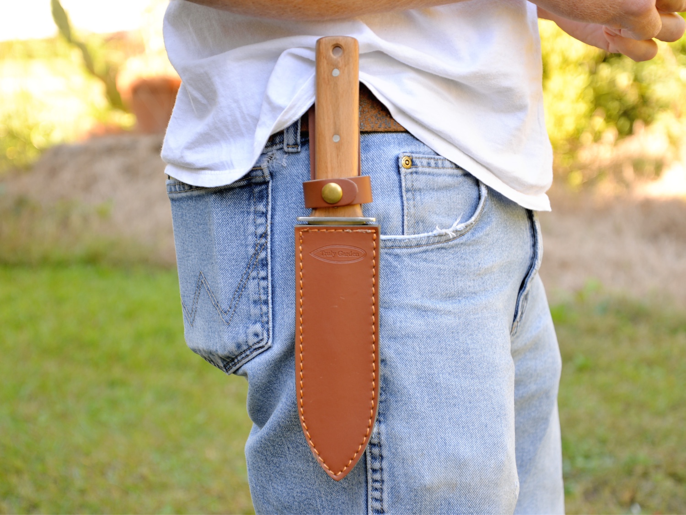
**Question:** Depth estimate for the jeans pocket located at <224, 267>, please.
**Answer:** Estimated at 0.699m.

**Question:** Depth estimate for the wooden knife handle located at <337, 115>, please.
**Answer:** Estimated at 0.662m.

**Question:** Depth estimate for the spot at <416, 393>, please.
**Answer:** Estimated at 0.667m.

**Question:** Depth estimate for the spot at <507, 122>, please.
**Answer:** Estimated at 0.720m.

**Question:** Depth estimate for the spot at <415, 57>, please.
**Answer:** Estimated at 0.680m.

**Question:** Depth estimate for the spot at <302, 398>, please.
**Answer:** Estimated at 0.677m.

